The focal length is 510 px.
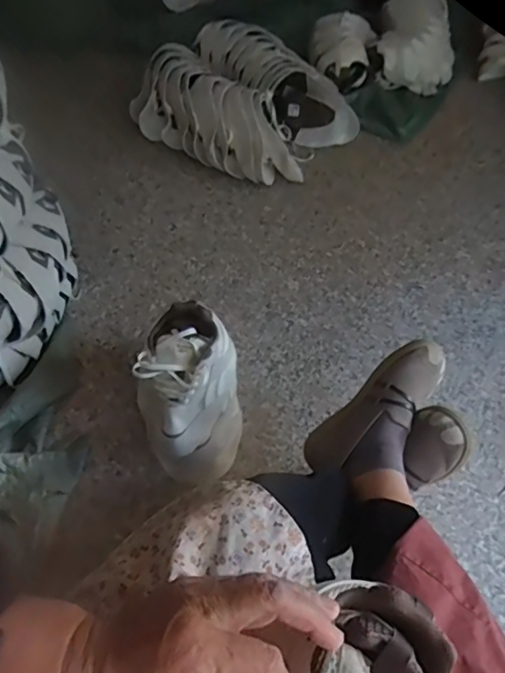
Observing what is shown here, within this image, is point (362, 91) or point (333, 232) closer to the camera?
point (333, 232)

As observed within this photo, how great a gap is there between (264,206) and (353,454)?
26.41 inches

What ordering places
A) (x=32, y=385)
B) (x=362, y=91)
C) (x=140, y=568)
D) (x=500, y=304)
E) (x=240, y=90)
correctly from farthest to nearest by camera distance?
(x=362, y=91), (x=240, y=90), (x=500, y=304), (x=32, y=385), (x=140, y=568)

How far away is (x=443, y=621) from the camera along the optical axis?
40.6 cm

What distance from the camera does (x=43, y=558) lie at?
759 millimetres

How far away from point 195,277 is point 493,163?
830 millimetres

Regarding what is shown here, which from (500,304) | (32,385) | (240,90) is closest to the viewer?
(32,385)

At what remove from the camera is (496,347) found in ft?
3.24

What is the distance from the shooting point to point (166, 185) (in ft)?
3.85

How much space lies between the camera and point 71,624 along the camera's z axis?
286mm

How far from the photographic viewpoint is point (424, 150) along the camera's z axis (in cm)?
130.2

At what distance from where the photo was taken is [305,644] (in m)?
0.30

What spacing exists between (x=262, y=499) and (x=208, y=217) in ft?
2.73

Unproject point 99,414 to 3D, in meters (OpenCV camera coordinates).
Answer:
(-0.258, 0.133, 0.865)

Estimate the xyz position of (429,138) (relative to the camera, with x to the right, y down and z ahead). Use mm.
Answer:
(461, -515, 1331)

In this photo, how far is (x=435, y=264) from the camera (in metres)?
1.09

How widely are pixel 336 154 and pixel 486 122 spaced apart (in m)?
0.46

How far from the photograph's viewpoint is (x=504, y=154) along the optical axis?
4.309ft

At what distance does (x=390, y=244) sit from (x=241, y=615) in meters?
0.95

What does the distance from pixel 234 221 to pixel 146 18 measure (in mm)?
862

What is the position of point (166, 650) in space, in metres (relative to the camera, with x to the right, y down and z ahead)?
(-0.044, 0.160, 0.261)

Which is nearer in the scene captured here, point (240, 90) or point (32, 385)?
point (32, 385)
